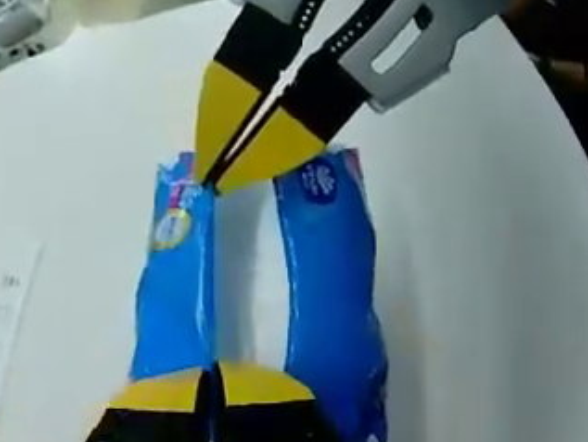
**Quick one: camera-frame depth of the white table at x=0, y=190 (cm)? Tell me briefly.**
That's 40.7 centimetres.

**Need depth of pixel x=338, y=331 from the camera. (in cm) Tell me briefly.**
13.0 centimetres, roughly.

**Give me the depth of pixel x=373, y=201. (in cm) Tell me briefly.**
Estimated at 32.6 centimetres.

